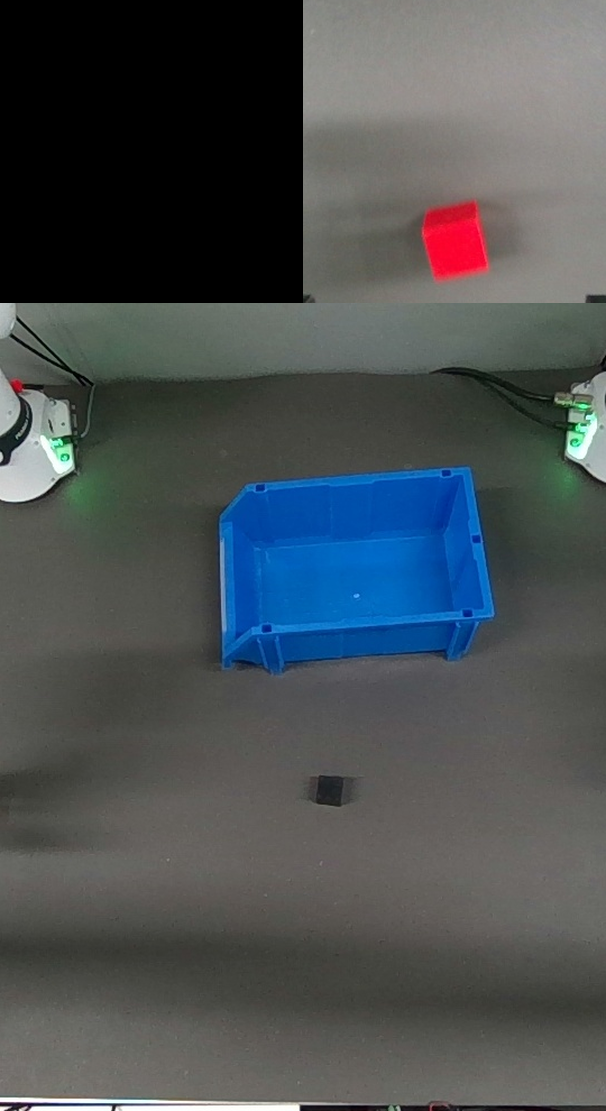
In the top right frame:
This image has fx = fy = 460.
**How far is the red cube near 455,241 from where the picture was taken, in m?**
0.273 metres

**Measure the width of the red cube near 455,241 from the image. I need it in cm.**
3.6 centimetres

